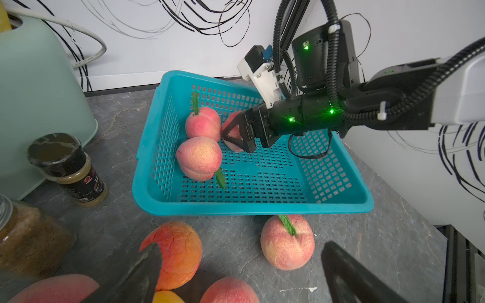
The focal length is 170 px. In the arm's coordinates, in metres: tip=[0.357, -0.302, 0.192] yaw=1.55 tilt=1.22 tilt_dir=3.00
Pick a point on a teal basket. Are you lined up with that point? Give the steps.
Teal basket: at (249, 210)
Going straight down, the gripper lands at: (198, 287)
Error right in the image ≈ 0.036 m
Error up in the image ≈ 0.061 m
Image right, in the arm's axes = (cos(yaw), sin(yaw)) = (cos(1.55), sin(1.55)) = (0.021, 1.000)
Image up, in the arm's axes = (-sin(yaw), cos(yaw)) = (-1.000, 0.021)
Move = error right × image right + error up × image up = 0.036 × (0.021, 1.000) + 0.061 × (-1.000, 0.021) = (-0.060, 0.037) m
Goal = tip + move = (0.357, -0.302) + (-0.060, 0.037) = (0.297, -0.265) m
Distance to move = √((-0.060)² + 0.037²) = 0.070 m
Lined up (within 0.02 m)? 0.070 ≥ 0.02, so no
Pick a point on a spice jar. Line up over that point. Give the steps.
Spice jar: at (68, 168)
Going straight down, the gripper lands at: (198, 287)
Error right in the image ≈ -0.163 m
Error up in the image ≈ 0.084 m
Image right, in the arm's axes = (cos(yaw), sin(yaw)) = (cos(1.55), sin(1.55)) = (0.021, 1.000)
Image up, in the arm's axes = (-sin(yaw), cos(yaw)) = (-1.000, 0.021)
Move = error right × image right + error up × image up = -0.163 × (0.021, 1.000) + 0.084 × (-1.000, 0.021) = (-0.087, -0.161) m
Goal = tip + move = (0.357, -0.302) + (-0.087, -0.161) = (0.270, -0.463) m
Distance to move = √((-0.087)² + (-0.161)²) = 0.183 m
Lined up already (within 0.02 m)? 0.183 ≥ 0.02, so no
